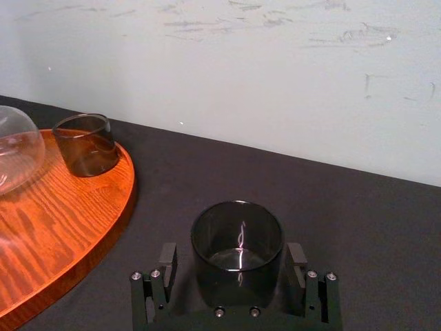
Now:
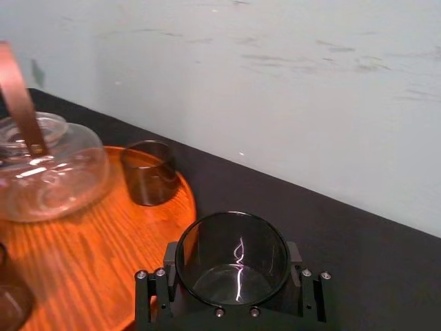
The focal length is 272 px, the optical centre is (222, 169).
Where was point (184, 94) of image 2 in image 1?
[117, 71]
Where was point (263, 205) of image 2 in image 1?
[202, 163]
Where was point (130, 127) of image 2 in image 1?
[69, 113]
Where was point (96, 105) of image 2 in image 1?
[30, 96]
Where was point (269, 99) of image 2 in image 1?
[197, 64]
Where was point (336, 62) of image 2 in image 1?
[248, 20]
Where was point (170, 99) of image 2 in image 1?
[105, 78]
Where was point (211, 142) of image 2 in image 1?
[151, 116]
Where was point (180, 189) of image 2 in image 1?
[121, 158]
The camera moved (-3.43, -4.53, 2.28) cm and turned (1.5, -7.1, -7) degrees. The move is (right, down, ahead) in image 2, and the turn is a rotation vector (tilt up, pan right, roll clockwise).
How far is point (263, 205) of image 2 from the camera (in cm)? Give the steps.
Same point in image 1: (202, 163)
Lens distortion: small
Without the rotation = (202, 163) rotated by (-1.5, 7.1, 7) degrees = (236, 170)
Disparity in y = 170 − 205 = -35 px
Pixels from centre = 170 − 169 = 1 px
Depth = (focal length × move down − pixels from centre × move ahead) / disparity = (272 × (-4.53) − 1 × 2.28) / (-35) = (-1232.16 − 2.28) / (-35) = -1234.44 / (-35) = 35.3 cm
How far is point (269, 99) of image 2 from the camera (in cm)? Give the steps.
Same point in image 1: (197, 64)
Lens distortion: small
Without the rotation = (197, 64) rotated by (-1.5, 7.1, 7) degrees = (243, 72)
Disparity in y = 72 − 99 = -27 px
Pixels from centre = 72 − 169 = -97 px
Depth = (focal length × move down − pixels from centre × move ahead) / disparity = (272 × (-4.53) − (-97) × 2.28) / (-27) = (-1232.16 − (-221.16)) / (-27) = -1011 / (-27) = 37.4 cm
